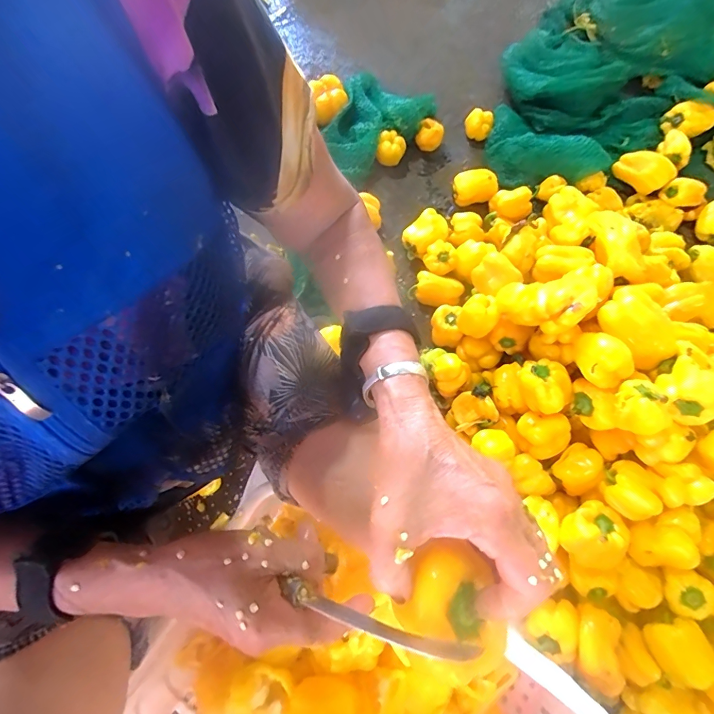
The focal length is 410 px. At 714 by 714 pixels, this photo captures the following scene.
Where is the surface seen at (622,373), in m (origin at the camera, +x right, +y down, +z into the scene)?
(0.400, 0.025, 0.616)

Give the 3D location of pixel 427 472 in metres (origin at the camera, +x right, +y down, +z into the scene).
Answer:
(0.040, 0.065, 0.229)

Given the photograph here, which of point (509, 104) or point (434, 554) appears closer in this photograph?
point (434, 554)

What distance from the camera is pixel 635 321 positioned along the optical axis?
626mm

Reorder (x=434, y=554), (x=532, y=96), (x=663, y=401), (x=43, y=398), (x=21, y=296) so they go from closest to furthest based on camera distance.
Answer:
(x=21, y=296), (x=43, y=398), (x=434, y=554), (x=663, y=401), (x=532, y=96)

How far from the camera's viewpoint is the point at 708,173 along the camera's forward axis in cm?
97.1

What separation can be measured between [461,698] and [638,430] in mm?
452

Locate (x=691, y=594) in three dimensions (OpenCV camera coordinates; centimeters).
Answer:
(48.3, 34.3, 58.9)

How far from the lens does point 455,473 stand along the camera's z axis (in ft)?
0.749

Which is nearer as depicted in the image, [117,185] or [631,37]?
[117,185]

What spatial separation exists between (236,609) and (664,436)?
600 mm

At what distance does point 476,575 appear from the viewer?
0.245 meters

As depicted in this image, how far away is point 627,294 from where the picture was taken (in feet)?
2.104

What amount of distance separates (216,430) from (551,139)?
0.918 m

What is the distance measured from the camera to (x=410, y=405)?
9.99 inches

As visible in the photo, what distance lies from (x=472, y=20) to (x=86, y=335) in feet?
4.471

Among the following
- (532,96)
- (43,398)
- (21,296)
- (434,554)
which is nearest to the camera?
(21,296)

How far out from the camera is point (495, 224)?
0.863 meters

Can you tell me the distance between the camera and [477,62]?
3.441ft

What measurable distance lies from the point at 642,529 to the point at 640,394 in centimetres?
20.5

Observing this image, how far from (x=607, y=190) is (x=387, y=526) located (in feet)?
3.151

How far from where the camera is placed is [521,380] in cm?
66.3

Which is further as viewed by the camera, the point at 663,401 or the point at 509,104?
the point at 509,104
